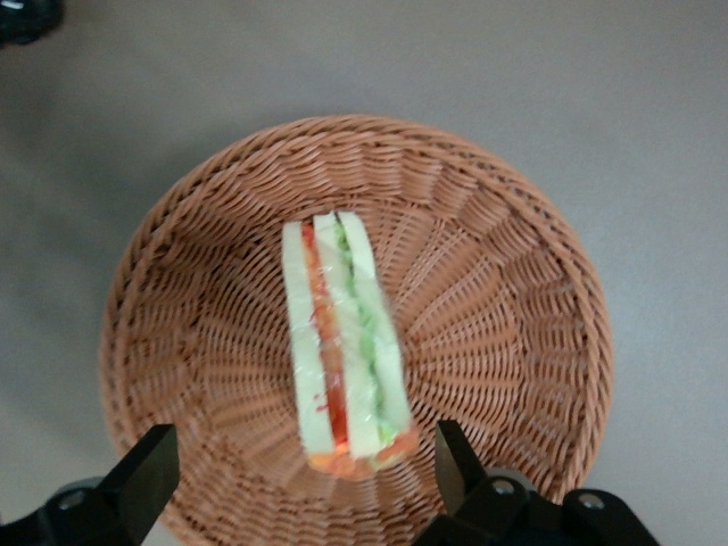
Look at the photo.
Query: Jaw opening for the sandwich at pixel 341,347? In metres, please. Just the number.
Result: 0.050
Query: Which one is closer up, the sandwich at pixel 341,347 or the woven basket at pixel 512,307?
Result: sandwich
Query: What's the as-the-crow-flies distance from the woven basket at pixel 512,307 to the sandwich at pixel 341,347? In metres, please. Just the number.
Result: 0.134
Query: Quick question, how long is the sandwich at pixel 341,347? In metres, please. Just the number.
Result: 0.147
